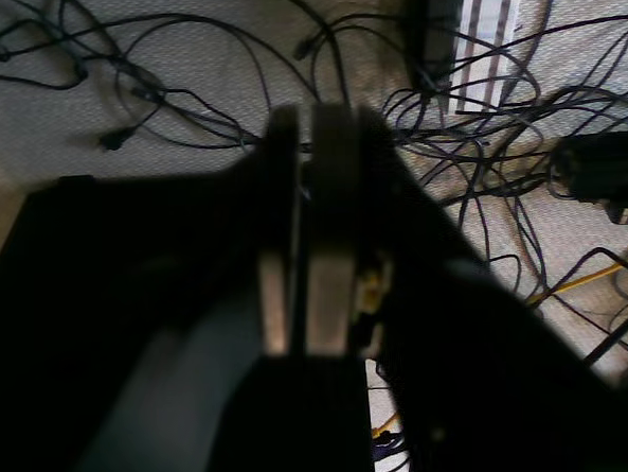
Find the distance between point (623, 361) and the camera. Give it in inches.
45.5 inches
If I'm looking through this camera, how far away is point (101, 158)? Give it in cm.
78.0 centimetres
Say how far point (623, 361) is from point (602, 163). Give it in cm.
58.4 centimetres
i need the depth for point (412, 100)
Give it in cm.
68.8 centimetres
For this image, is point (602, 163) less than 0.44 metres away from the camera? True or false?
false
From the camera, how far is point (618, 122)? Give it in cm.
70.5 centimetres
